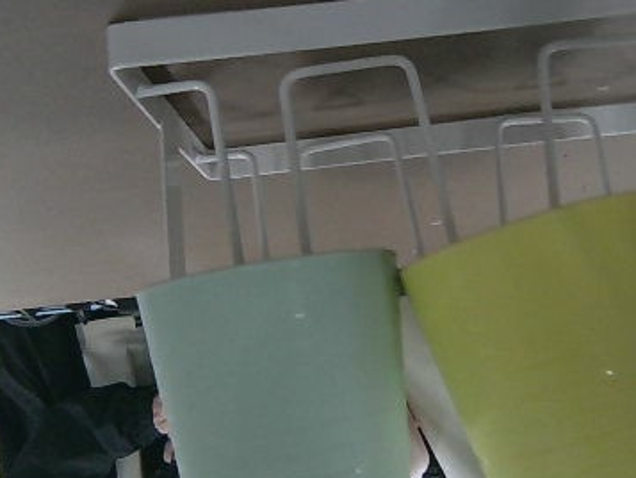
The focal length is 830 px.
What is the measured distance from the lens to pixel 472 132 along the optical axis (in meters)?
0.367

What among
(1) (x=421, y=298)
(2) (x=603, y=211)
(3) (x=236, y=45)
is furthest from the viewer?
(3) (x=236, y=45)

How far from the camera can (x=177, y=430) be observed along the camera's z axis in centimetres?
22.6

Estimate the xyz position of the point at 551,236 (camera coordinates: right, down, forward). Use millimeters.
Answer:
(57, -1, 200)

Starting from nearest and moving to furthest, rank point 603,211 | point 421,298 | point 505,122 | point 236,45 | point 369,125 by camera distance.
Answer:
point 603,211
point 421,298
point 236,45
point 505,122
point 369,125

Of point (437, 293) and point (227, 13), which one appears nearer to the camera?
point (437, 293)

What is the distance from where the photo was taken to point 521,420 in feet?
0.671

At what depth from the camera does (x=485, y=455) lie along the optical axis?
0.718 ft

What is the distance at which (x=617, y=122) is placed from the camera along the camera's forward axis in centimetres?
36.3

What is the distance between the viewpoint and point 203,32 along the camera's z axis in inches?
9.81

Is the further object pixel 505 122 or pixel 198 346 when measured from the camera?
pixel 505 122

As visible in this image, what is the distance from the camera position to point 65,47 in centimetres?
26.9

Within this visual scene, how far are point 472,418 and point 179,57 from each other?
0.133 metres

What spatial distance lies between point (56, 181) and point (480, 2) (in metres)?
0.239

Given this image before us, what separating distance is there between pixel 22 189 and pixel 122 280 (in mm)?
264

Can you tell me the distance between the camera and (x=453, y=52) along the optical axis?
29.3 cm

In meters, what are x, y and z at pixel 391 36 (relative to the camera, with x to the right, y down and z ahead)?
(0.022, -0.061, 0.244)

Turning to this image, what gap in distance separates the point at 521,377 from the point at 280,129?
7.48 inches

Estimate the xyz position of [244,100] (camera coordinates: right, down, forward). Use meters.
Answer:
(-0.028, -0.054, 0.325)

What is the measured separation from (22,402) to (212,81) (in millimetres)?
1398

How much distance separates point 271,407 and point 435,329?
0.156 feet

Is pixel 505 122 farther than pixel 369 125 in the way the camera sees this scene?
No

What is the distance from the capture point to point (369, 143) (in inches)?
14.35
